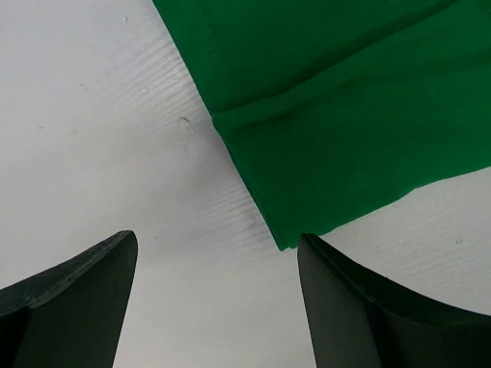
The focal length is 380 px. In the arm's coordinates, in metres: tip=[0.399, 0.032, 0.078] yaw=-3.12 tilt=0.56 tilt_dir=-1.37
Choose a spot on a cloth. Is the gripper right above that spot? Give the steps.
Cloth: at (360, 82)
Where the gripper would land: (233, 191)
Error right in the image ≈ 0.058 m
Error up in the image ≈ 0.059 m
Image right, in the arm's axes = (cos(yaw), sin(yaw)) = (cos(-3.12), sin(-3.12)) = (-1.000, -0.022)
Image up, in the arm's axes = (-sin(yaw), cos(yaw)) = (0.022, -1.000)
Move = error right · image right + error up · image up = 0.058 · (-1.000, -0.022) + 0.059 · (0.022, -1.000) = (-0.057, -0.060) m
Target = tip + move = (0.399, 0.032) + (-0.057, -0.060) = (0.342, -0.028) m
Length of the move = √((-0.057)² + (-0.060)²) = 0.083 m
Lined up (within 0.02 m)? 0.083 ≥ 0.02, so no
